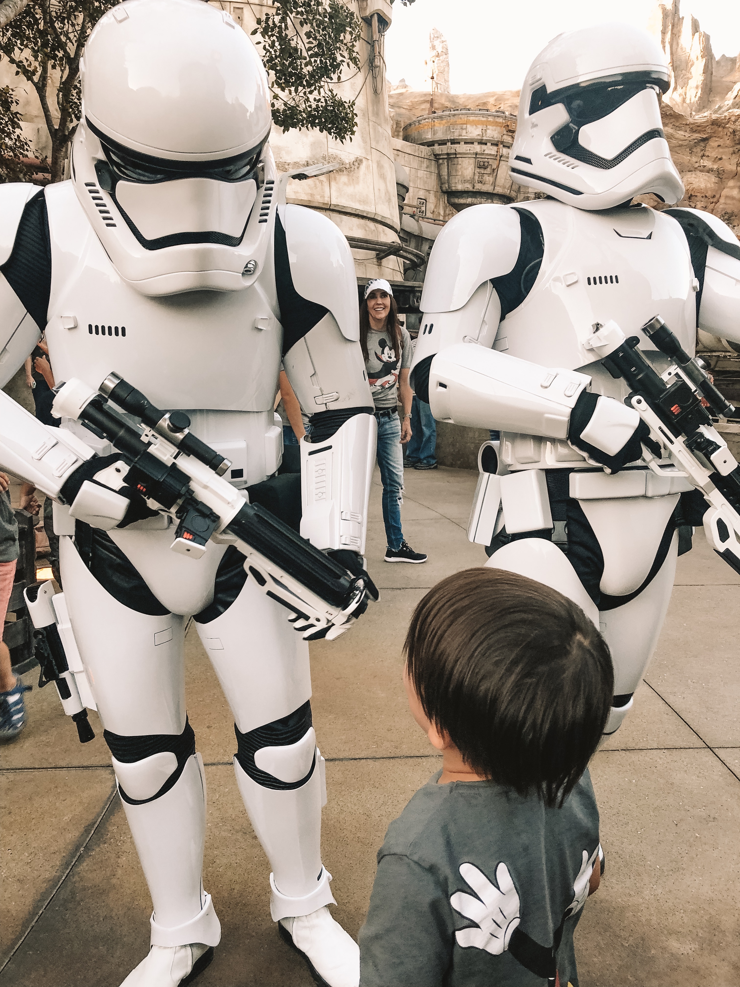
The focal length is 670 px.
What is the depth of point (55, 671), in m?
1.42
